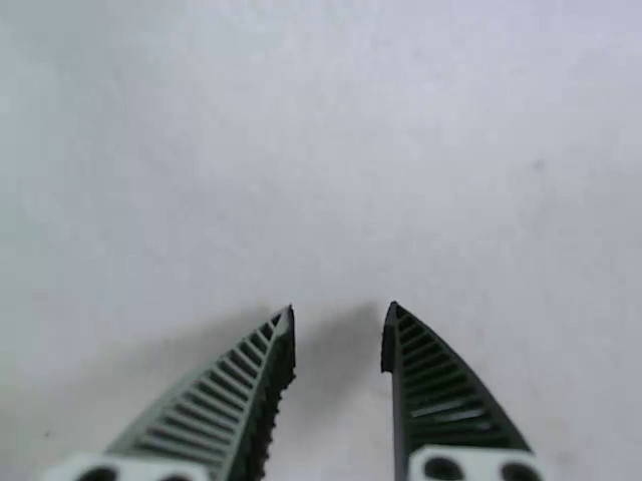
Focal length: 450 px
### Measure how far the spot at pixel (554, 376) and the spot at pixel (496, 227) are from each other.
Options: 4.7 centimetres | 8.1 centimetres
4.7 centimetres

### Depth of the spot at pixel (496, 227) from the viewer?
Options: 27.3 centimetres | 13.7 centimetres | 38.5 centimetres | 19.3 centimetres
13.7 centimetres

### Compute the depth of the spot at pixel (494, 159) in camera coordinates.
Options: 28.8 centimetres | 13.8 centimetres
13.8 centimetres

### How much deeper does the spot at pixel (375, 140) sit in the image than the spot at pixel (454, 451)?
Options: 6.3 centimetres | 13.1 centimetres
6.3 centimetres

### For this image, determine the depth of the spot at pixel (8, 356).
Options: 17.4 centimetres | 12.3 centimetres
12.3 centimetres

